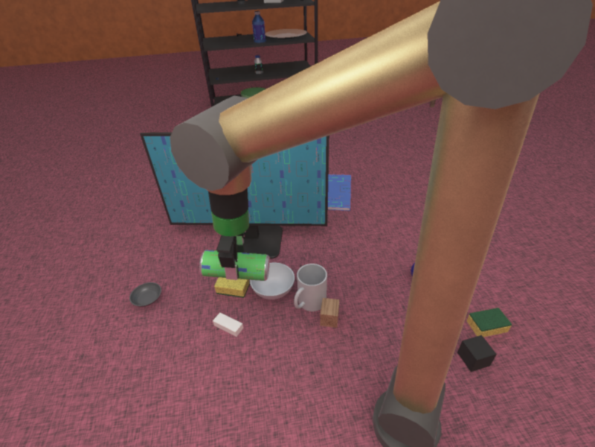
Q: Can you tell if the can at (245, 264) is more than 1700 mm away from the camera? Reply YES or NO.
A: NO
Q: From where this photo was taken, how far away is pixel (454, 153)?
A: 344 mm
Q: Let me know the depth of the sponge at (232, 287).
A: 1039 mm
Q: how far is the block at (329, 312) from the can at (245, 264) in real life
A: 347 mm
Q: Is pixel (480, 363) nearer to the camera than pixel (486, 304), or the other way round?
A: pixel (480, 363)
Q: the depth at pixel (337, 183)?
A: 1505 mm
